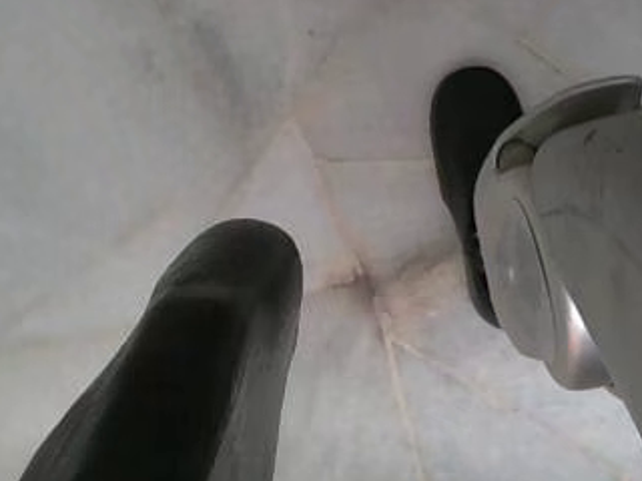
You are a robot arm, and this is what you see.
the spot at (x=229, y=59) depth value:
61.0 cm.
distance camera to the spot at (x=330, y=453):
67.0 cm.
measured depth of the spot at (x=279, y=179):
62.6 cm.
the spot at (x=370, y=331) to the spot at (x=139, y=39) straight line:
28.2 cm.
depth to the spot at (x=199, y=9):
60.4 cm.
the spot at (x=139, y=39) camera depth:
61.4 cm.
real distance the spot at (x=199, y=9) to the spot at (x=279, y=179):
13.9 cm.
